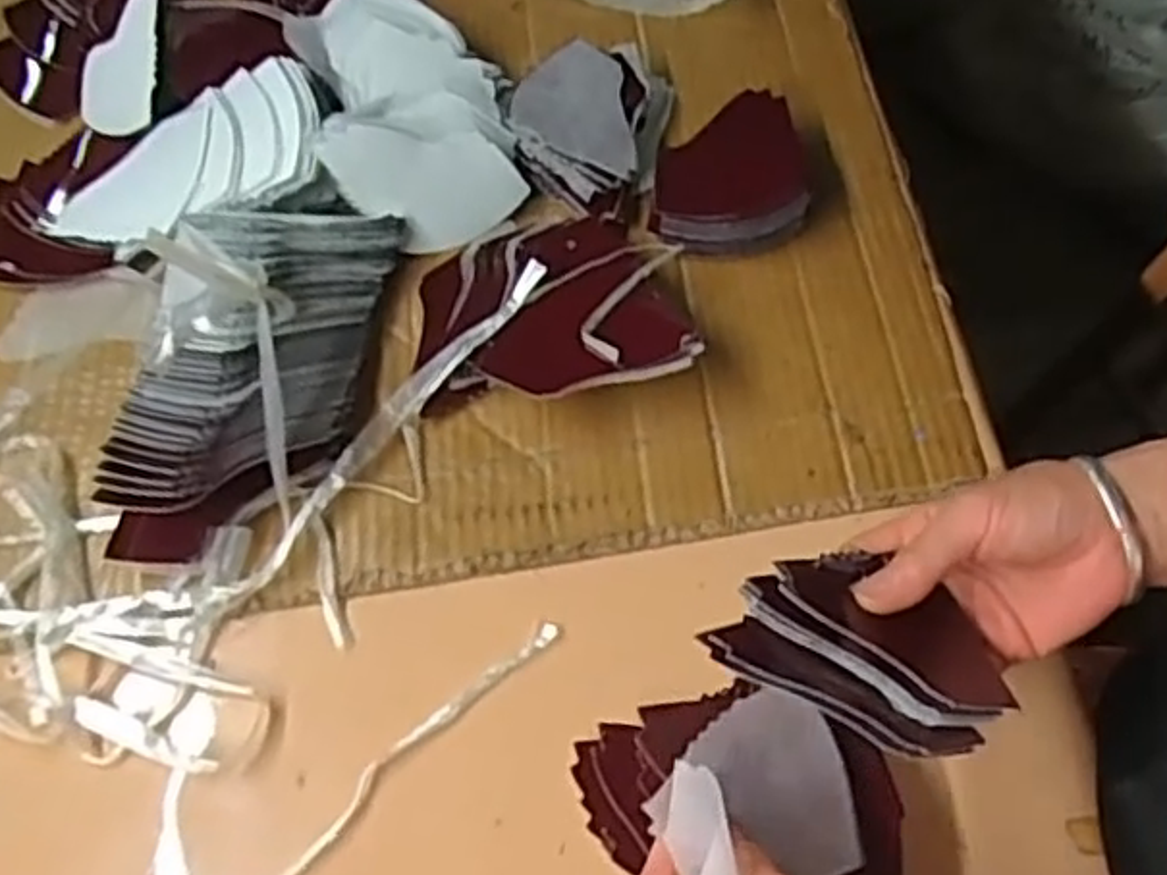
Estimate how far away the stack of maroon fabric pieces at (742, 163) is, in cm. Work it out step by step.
Opposite edges: (738, 93), (738, 255)
Physical size ≈ 9.3 cm
Size in pixels = 255 - 93 = 162 px
Focal length ≈ 1090 px
Distance = focal length * physical size / size in pixels = 1090 * 9.3 / 162 = 62.6 cm
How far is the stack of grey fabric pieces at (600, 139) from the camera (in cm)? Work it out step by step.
Opposite edges: (581, 39), (581, 213)
Physical size ≈ 10.3 cm
Size in pixels = 213 - 39 = 174 px
Distance = focal length * physical size / size in pixels = 1090 * 10.3 / 174 = 64.5 cm
